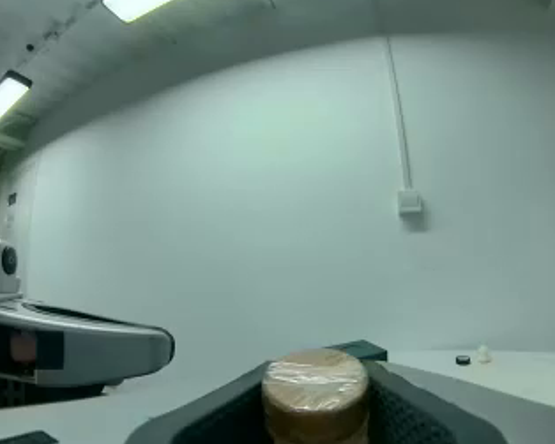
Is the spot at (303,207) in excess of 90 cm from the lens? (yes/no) yes
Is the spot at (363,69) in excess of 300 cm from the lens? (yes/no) no
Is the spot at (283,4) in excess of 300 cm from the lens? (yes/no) no
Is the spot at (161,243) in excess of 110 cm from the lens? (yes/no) yes
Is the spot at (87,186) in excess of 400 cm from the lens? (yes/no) no
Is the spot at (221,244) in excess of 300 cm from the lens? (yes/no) no
